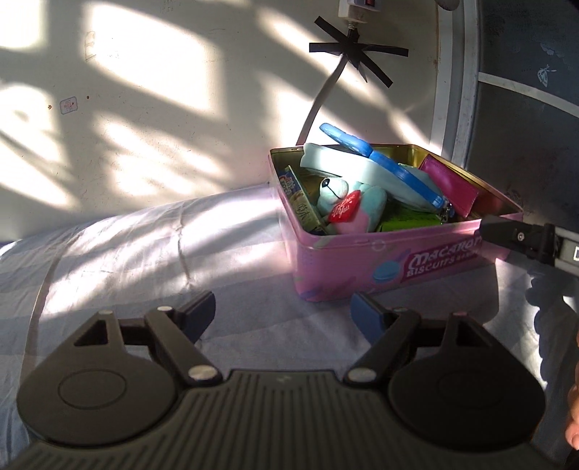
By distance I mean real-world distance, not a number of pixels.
* **the spot at (120, 100) ↔ the spot at (201, 343) distance:** 37.4 cm
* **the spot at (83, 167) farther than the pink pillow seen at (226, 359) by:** can't see any pink pillow
* **tin in frame:** yep
* **pixel of the bed:** (145, 253)
